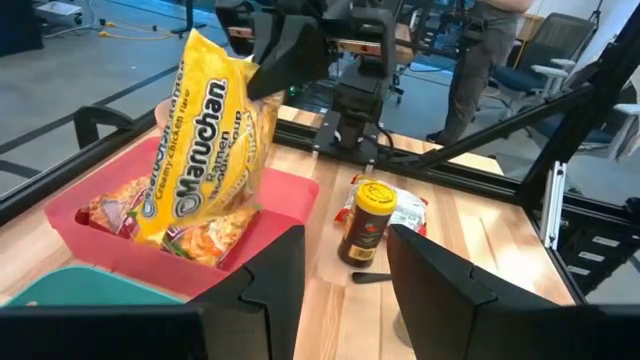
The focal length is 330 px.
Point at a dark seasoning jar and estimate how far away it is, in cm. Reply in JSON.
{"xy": [364, 222], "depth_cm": 37.6}
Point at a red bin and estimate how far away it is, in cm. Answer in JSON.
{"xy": [70, 214], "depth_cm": 34.8}
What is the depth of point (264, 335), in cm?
5.6
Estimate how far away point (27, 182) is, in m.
0.408
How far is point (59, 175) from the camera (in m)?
0.430
